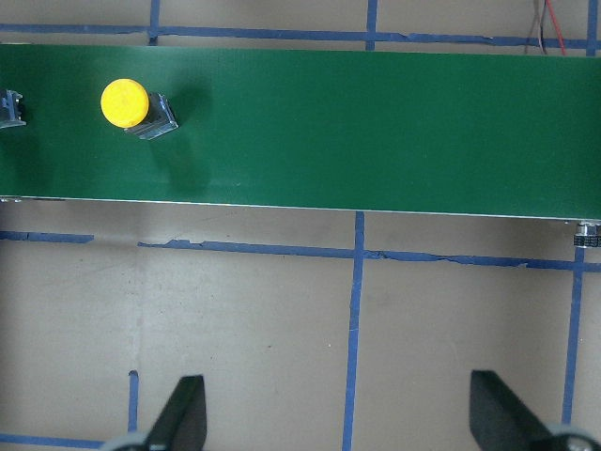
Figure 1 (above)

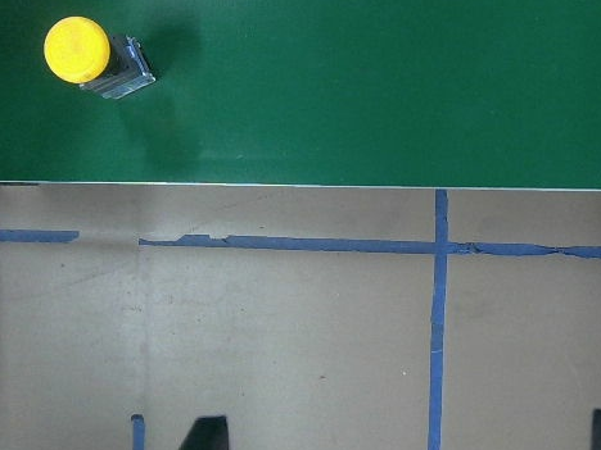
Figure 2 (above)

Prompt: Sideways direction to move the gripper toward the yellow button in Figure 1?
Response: Left

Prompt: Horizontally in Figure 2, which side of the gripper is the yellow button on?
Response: Left

